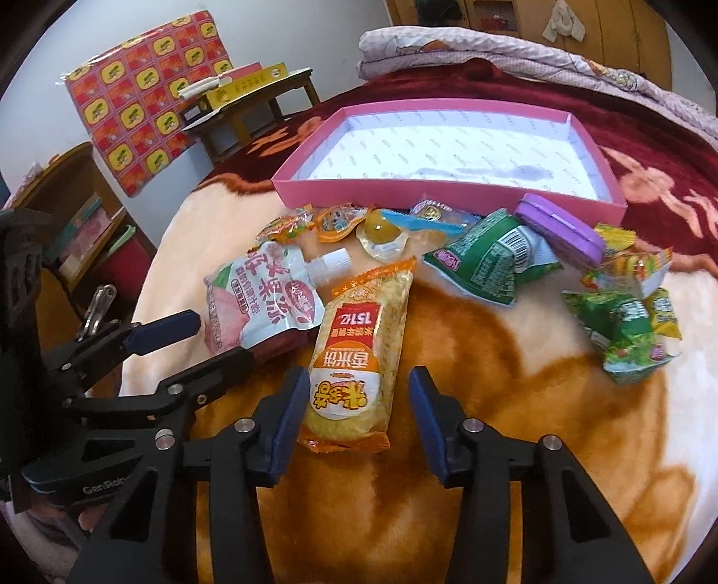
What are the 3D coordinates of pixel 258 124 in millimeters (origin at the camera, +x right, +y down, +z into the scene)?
(-609, -1053, 1313)

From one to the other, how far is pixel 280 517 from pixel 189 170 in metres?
1.47

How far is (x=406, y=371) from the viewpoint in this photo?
131 mm

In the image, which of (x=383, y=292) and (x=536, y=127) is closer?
(x=383, y=292)

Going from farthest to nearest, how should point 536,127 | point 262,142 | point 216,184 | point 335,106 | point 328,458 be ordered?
1. point 335,106
2. point 262,142
3. point 216,184
4. point 536,127
5. point 328,458

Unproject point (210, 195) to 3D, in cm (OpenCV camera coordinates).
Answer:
(-21.6, -15.3, 33.4)

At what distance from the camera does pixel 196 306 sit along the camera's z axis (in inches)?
8.00

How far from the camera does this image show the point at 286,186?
212 mm

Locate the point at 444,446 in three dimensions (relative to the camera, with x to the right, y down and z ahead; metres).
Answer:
(0.024, 0.042, 0.069)

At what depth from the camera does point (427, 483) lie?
9.9cm

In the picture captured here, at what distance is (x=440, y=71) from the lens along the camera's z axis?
1.780 feet

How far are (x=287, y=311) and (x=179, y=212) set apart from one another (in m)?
0.38

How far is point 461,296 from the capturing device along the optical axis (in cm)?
14.6

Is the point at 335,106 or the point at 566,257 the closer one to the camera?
the point at 566,257

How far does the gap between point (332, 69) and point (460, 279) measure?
238.0cm

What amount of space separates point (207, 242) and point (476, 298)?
0.26 meters

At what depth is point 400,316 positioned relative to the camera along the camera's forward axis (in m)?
0.14

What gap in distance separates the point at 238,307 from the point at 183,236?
0.778 feet

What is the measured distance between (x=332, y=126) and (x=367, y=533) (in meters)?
0.36

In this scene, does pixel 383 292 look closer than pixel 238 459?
No

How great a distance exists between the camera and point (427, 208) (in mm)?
149

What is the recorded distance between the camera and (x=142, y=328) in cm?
13.4

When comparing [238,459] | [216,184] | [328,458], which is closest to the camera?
[238,459]
